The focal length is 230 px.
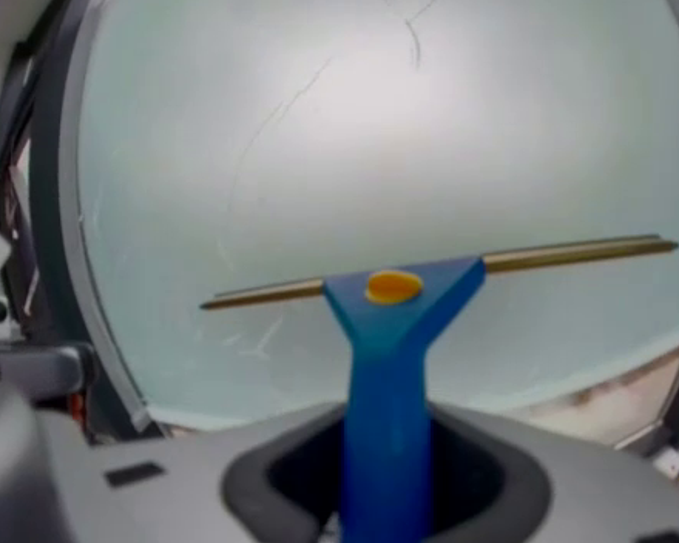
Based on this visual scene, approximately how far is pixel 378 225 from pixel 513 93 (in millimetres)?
274

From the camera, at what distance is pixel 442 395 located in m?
0.334

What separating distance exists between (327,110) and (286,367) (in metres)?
0.399

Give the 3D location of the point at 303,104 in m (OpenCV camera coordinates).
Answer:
(-0.057, -0.229, 0.289)

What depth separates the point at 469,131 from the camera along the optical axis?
0.251m

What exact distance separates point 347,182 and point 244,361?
1.142ft

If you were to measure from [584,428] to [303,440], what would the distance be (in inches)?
38.22

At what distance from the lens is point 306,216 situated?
321 millimetres

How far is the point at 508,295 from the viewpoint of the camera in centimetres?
28.1

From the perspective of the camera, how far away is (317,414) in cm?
8.6

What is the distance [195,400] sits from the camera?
0.465m

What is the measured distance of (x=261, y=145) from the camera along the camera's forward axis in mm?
313

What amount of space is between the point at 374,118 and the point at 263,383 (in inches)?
18.27

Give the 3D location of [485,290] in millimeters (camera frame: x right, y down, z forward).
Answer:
(207, 25, 287)

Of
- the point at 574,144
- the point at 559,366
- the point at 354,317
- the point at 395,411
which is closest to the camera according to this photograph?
the point at 395,411

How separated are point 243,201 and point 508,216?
14.85 inches

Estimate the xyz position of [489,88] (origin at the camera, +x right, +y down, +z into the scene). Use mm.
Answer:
(190, -257, 230)

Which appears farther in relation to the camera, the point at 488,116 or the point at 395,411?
the point at 488,116

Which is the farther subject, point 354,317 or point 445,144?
point 445,144

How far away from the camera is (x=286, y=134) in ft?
0.994

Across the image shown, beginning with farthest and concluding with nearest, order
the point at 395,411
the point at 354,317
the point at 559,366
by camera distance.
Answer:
the point at 559,366 → the point at 354,317 → the point at 395,411

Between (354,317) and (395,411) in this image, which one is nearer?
(395,411)

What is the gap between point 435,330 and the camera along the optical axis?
91 mm
